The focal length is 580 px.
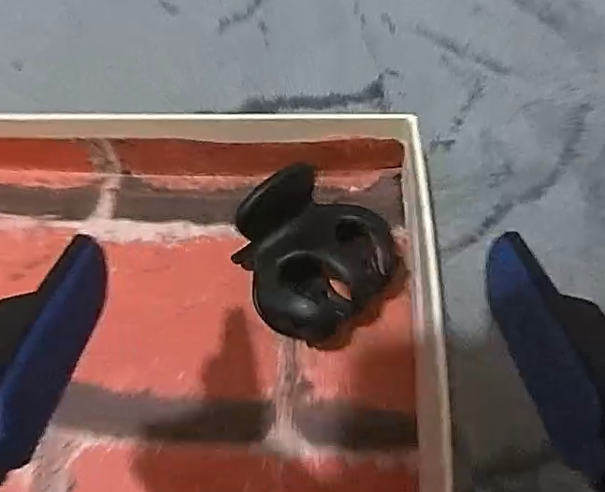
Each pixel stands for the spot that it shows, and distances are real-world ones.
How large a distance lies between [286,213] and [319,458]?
0.263 ft

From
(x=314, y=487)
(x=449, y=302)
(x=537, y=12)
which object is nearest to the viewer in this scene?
(x=314, y=487)

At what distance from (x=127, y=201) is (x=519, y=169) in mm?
155

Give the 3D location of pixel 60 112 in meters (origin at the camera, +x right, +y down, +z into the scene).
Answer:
(-0.110, -0.056, 0.241)

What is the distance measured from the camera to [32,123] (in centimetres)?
20.4

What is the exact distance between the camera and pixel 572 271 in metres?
0.198

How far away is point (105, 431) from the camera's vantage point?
7.23 inches

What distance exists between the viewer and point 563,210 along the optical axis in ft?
0.681

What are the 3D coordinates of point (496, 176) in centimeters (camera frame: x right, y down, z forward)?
(7.6, -2.5, 21.7)

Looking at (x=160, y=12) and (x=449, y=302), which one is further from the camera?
(x=160, y=12)

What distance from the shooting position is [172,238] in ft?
0.701

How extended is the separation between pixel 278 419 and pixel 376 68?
151mm

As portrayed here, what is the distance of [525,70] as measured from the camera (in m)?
0.236

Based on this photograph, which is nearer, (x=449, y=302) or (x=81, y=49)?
(x=449, y=302)

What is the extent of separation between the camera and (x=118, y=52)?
0.253 m

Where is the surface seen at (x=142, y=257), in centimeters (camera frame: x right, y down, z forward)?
(-5.9, 0.6, 21.1)

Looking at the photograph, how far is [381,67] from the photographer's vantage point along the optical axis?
9.52 inches

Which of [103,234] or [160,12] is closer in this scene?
[103,234]

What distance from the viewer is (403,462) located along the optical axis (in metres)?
0.175

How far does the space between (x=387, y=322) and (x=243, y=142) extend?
82 mm

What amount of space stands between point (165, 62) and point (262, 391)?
15.3 cm

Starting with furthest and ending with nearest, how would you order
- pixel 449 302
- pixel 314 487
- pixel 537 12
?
pixel 537 12 → pixel 449 302 → pixel 314 487

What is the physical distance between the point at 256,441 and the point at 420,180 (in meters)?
0.099
